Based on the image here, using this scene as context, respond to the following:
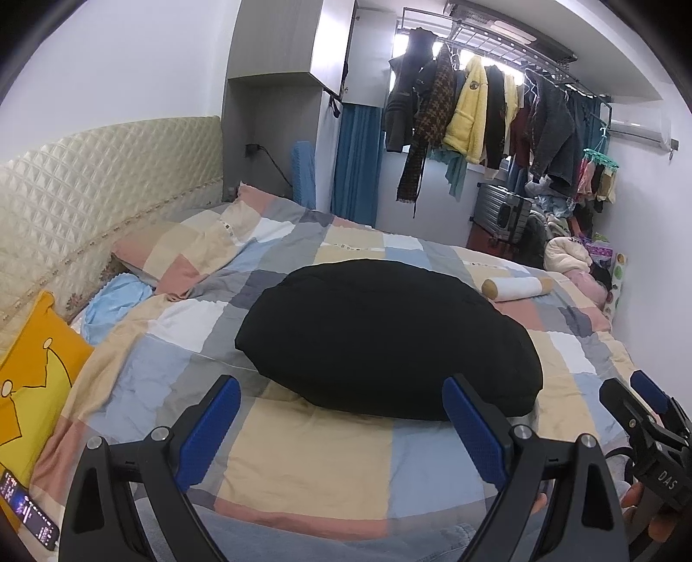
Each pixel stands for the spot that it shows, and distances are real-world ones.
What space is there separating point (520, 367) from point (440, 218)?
2.352 m

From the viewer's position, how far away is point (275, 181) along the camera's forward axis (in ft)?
5.219

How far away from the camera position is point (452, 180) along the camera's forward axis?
1.750 meters

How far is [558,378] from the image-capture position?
1.639ft

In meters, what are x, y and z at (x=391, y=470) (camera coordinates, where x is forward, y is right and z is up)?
(0.334, 0.073, -0.252)

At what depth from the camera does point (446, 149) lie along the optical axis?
166.5 centimetres

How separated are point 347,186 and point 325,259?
1.647 meters

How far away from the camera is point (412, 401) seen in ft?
1.201

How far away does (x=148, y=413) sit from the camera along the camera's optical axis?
1.103 feet

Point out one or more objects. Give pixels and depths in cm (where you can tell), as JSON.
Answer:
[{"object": "yellow cushion", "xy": [30, 380]}, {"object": "quilted headboard", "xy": [86, 186]}, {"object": "phone", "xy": [26, 510]}, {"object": "large black garment", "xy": [381, 337], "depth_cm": 38.4}, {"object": "checked bedspread", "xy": [302, 458], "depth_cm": 33.8}]

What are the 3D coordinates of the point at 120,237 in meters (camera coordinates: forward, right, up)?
(0.656, -0.759, 0.222)

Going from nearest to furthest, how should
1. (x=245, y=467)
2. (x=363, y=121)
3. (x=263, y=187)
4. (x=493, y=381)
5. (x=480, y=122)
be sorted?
(x=245, y=467) → (x=493, y=381) → (x=480, y=122) → (x=263, y=187) → (x=363, y=121)

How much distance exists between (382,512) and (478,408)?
1.045 ft

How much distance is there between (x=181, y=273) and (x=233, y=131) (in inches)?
42.22

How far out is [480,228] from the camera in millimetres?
2146

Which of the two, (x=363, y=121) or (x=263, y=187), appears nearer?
(x=263, y=187)

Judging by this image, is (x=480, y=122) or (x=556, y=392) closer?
(x=556, y=392)

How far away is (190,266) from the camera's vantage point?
2.196 ft
